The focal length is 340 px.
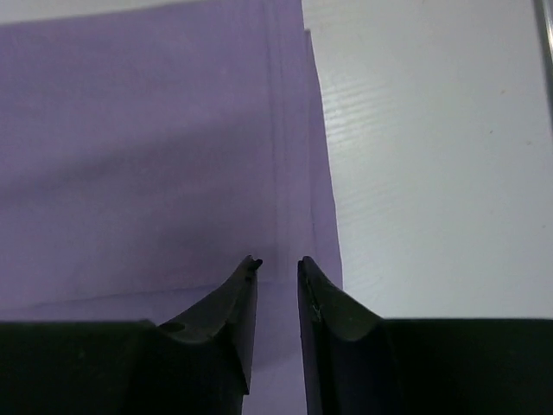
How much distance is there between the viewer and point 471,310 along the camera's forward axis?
215mm

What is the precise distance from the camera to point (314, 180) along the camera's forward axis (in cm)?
18.9

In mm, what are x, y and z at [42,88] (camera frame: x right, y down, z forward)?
(-117, -59, 165)

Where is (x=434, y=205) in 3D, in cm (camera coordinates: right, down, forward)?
(9.1, -0.3, 20.0)

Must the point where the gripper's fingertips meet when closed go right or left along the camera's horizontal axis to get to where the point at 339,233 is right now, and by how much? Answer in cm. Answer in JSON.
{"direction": "right", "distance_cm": 3.6}

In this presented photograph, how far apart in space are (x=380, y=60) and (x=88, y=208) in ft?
0.570

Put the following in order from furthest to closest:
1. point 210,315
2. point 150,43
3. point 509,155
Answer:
1. point 509,155
2. point 150,43
3. point 210,315

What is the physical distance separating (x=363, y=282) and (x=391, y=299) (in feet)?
0.073

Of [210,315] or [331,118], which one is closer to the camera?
[210,315]

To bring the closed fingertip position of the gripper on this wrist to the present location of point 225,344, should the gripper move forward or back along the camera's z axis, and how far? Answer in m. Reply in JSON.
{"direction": "back", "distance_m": 0.074}

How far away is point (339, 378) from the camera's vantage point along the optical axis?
61 mm

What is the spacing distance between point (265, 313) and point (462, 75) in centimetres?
17.6

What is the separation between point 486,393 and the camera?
3.0cm

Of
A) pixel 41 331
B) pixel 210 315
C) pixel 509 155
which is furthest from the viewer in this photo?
pixel 509 155

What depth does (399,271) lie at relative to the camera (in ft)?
0.669

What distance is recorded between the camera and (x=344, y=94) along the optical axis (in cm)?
18.3

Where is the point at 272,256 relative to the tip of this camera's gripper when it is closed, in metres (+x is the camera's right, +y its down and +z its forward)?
(-0.003, 0.003, 0.044)

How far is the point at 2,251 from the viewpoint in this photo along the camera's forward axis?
17.4cm

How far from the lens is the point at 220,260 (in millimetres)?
189

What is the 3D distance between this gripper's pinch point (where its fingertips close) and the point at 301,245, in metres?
0.047

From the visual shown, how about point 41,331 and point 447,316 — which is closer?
point 41,331

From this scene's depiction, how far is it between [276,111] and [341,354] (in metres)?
0.146

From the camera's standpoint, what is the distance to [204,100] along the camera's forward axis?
0.175 m

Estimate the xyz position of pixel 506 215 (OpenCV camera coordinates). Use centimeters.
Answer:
(13.9, 0.4, 20.7)

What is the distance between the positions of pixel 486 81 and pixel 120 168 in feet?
0.680

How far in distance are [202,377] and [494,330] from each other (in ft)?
0.141

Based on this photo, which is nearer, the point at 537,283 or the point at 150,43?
the point at 150,43
